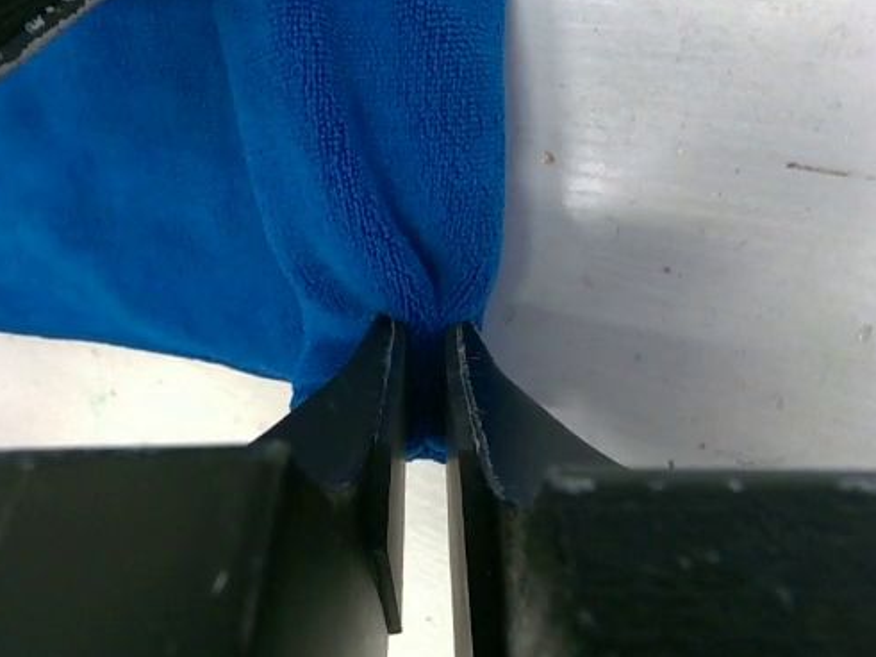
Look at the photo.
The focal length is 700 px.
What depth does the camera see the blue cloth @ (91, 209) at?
20cm, roughly.

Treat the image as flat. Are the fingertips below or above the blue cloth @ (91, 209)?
In the image, the fingertips are below the blue cloth @ (91, 209).

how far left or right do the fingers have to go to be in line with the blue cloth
From here, 9cm to the left.

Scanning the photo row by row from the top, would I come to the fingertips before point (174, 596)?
Yes.

